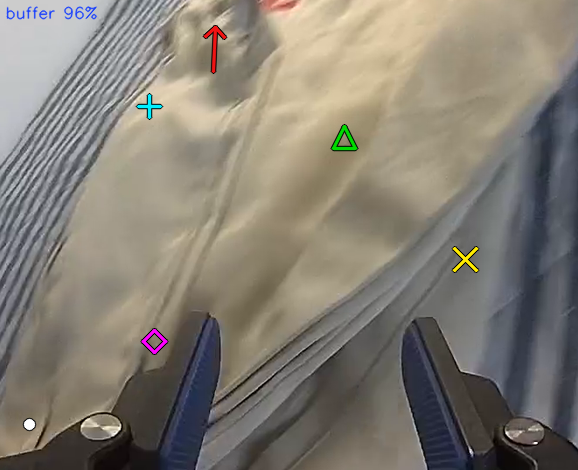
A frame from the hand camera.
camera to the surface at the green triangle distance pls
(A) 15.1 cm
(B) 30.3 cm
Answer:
B
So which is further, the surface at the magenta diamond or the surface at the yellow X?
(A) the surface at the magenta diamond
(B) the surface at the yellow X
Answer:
A
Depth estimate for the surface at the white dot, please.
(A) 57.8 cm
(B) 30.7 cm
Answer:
B
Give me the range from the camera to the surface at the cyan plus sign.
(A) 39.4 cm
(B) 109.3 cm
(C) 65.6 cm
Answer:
A
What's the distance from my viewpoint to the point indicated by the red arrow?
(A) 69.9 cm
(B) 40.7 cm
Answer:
B
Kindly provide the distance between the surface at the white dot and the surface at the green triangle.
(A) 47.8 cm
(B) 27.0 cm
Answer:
B
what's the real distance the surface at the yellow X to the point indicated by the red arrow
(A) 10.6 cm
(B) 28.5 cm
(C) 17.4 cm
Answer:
B
